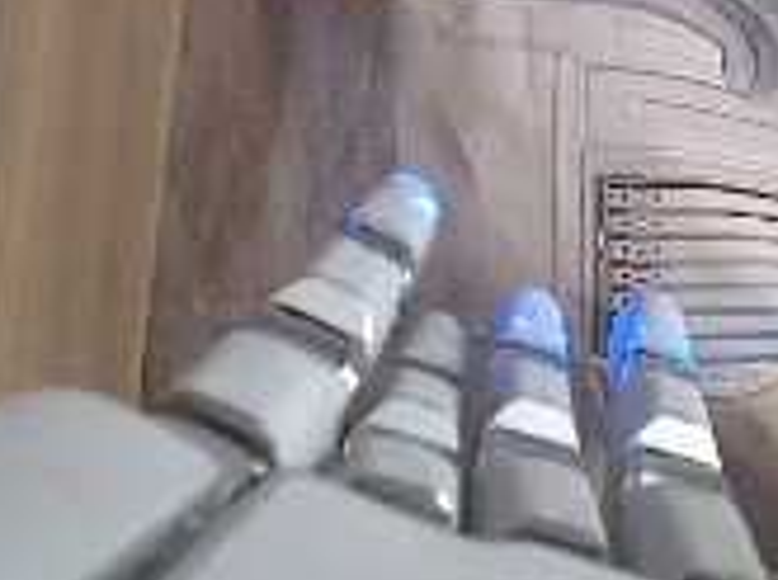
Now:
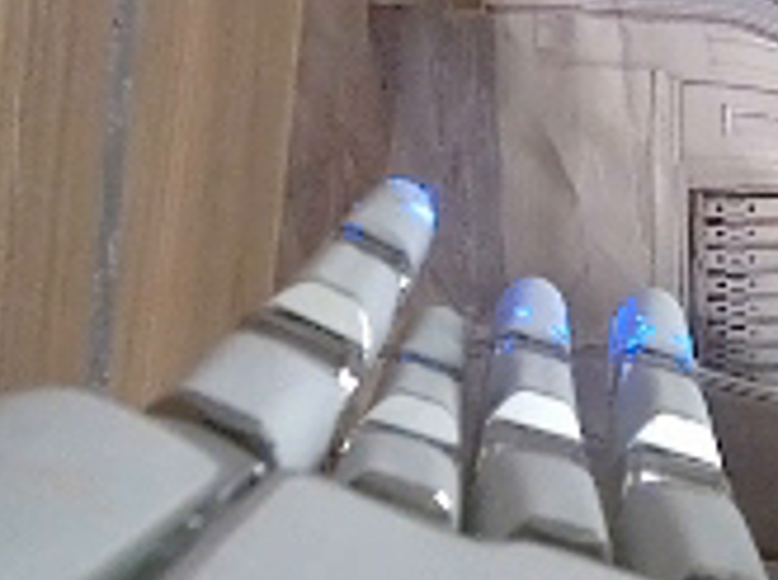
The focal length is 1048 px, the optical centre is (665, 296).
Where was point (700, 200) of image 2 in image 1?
[606, 188]
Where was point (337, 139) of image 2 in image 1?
[221, 114]
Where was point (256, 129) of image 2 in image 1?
[130, 103]
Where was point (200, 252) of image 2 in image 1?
[60, 238]
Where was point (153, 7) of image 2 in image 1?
out of view
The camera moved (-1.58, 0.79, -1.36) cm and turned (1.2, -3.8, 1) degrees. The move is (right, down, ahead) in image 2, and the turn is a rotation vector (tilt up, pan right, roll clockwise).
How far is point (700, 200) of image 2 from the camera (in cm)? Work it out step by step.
In image 1: (606, 188)
Lens distortion: small, but non-square pixels can throw off triangulation
Depth by eye: about 58.8 cm
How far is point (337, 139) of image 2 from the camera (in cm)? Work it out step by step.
In image 1: (221, 114)
Lens distortion: small, but non-square pixels can throw off triangulation
Depth by eye: about 59.2 cm
